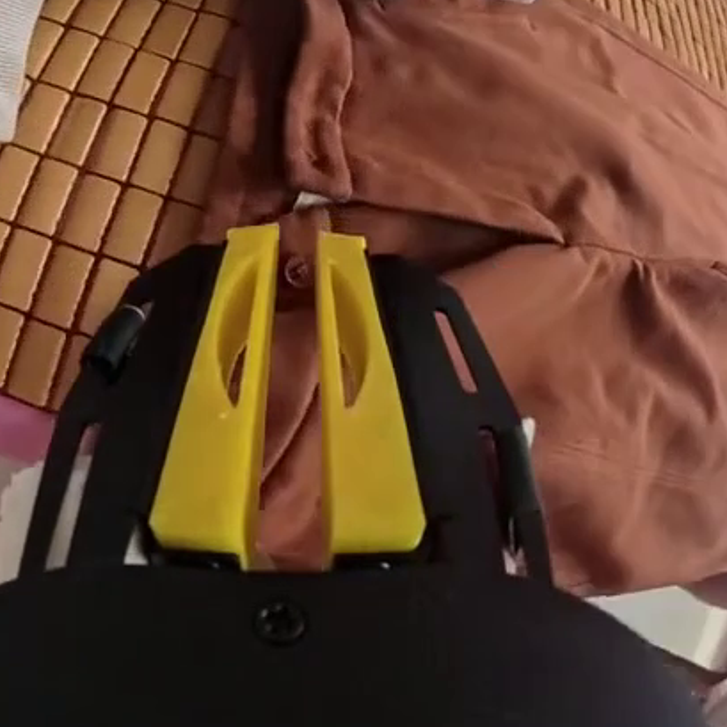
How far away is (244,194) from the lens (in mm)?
230

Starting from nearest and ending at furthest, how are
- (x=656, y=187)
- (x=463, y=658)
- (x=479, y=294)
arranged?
1. (x=463, y=658)
2. (x=479, y=294)
3. (x=656, y=187)

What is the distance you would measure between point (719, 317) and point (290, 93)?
36.1cm

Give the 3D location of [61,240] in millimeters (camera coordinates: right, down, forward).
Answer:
(-146, -53, 207)

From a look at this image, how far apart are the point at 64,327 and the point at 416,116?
0.706ft

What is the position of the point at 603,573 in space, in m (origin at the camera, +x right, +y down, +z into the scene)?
(0.168, 0.154, 0.329)

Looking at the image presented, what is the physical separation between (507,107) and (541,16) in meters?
0.142

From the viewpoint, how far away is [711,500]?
15.04 inches

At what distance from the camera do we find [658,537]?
14.04 inches

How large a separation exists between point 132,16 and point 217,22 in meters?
0.051

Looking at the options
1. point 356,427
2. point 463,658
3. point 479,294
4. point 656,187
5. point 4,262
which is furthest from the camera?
point 656,187

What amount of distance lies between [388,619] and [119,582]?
0.031 metres

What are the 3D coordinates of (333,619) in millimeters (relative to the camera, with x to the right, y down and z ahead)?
(-3, 30, 56)

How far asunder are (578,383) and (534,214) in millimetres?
103

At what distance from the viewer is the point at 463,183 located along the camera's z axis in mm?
262

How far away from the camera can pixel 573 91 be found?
0.311 m

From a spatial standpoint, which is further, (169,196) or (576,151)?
(576,151)

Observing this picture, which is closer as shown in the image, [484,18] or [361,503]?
[361,503]

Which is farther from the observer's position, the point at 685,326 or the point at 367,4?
the point at 685,326

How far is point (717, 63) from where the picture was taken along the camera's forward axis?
45.6cm

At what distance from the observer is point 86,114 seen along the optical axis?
208 mm

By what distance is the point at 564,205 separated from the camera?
294mm

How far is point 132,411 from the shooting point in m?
0.076
